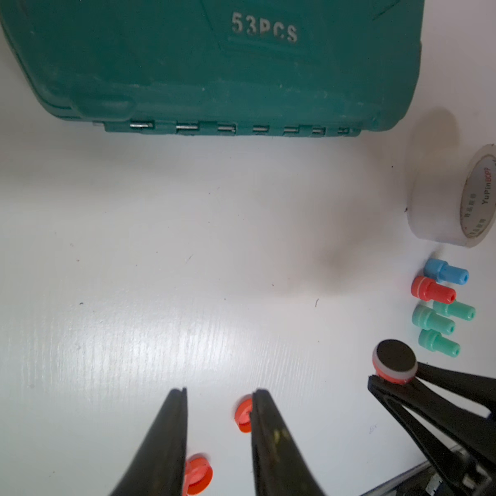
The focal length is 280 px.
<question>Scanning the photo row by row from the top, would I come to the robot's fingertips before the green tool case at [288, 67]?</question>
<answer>No.</answer>
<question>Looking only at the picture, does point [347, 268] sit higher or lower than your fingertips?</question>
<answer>Higher.</answer>
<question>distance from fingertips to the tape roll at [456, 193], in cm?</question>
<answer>30.3 centimetres.</answer>
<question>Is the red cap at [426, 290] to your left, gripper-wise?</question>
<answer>No.</answer>
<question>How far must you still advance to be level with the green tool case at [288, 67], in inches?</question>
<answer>4.3 inches.</answer>
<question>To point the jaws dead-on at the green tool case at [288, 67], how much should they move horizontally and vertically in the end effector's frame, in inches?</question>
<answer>1.4 inches right, 4.0 inches up.</answer>
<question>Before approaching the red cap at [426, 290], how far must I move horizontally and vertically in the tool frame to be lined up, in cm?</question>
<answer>24.4 centimetres right, 10.2 centimetres down.</answer>
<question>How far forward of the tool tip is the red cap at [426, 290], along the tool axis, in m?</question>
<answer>0.208 metres.</answer>
